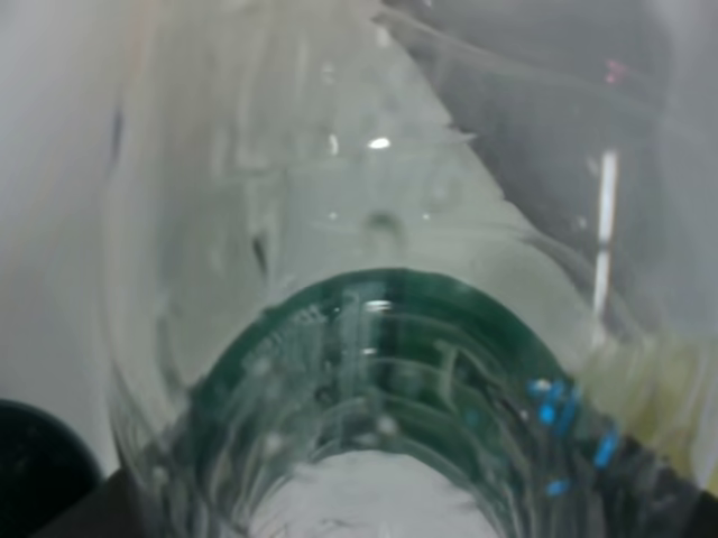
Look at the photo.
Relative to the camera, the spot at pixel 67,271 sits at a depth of 288 millimetres.
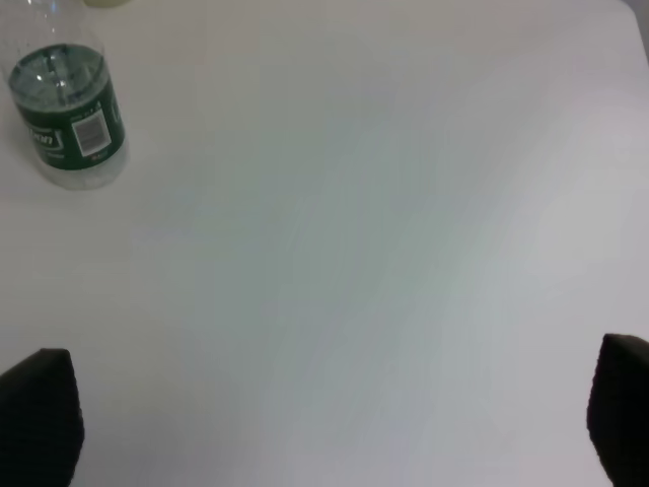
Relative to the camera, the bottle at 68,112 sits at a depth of 362 millimetres.
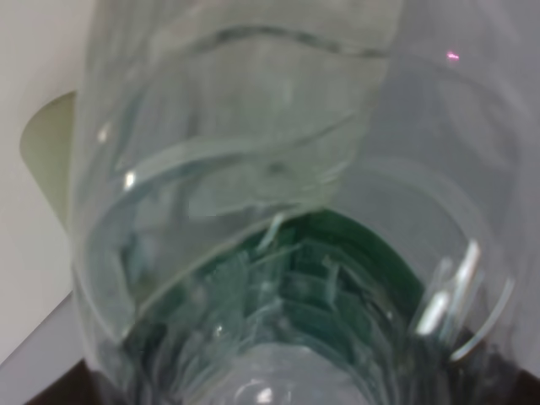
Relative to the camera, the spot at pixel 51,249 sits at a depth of 326 millimetres.
